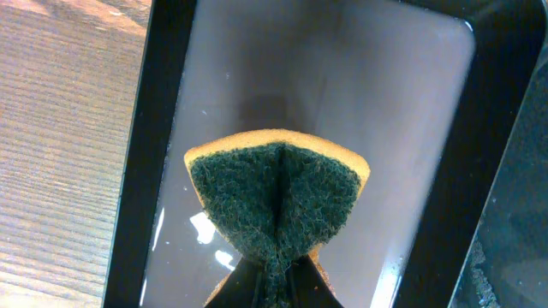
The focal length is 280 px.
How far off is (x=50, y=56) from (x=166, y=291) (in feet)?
0.541

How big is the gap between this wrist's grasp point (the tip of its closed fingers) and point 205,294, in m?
0.122

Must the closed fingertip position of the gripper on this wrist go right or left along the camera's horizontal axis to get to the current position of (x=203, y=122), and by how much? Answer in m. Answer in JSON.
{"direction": "left", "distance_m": 0.044}

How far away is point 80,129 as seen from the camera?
171mm

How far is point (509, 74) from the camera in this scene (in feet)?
0.497

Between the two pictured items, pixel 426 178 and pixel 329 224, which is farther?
pixel 426 178

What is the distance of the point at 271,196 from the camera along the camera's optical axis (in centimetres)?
8.6

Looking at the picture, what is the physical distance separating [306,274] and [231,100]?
0.126 metres

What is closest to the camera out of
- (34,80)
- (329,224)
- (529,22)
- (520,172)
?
(329,224)

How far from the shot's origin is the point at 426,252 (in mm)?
180

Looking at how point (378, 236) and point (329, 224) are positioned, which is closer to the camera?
point (329, 224)

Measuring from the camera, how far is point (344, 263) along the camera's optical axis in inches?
7.54

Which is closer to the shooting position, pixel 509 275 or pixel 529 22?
pixel 529 22

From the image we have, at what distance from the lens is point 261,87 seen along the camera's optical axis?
171 mm

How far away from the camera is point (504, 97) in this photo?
15.1 centimetres

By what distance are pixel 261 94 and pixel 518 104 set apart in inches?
5.46

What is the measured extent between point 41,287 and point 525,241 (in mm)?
336

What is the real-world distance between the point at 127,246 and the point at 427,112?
0.199 meters

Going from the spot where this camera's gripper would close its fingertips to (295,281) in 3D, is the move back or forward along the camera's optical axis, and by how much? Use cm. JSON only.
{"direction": "back", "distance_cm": 3.0}

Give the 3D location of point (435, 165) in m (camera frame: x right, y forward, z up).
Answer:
(0.106, 0.184, -0.007)

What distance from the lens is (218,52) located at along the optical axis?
167 millimetres

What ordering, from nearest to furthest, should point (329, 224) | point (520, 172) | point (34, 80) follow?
point (329, 224), point (34, 80), point (520, 172)

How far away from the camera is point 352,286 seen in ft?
0.638

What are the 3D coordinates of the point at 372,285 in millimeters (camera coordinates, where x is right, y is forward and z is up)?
(67, 195, -92)

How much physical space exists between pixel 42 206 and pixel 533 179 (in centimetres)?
32.8

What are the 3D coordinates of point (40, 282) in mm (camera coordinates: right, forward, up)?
(-157, 184, -85)

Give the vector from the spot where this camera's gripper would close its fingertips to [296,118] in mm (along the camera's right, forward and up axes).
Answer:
(14, 80, 57)
